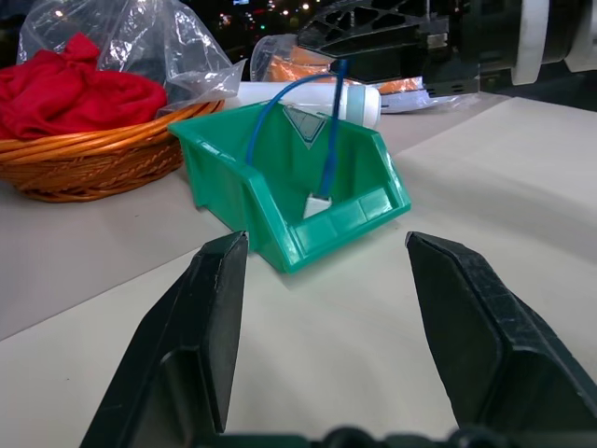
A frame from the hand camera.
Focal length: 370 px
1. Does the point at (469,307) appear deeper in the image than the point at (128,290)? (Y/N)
N
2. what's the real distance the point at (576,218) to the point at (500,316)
approximately 31.2 centimetres
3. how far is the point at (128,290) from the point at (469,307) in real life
approximately 23.2 centimetres
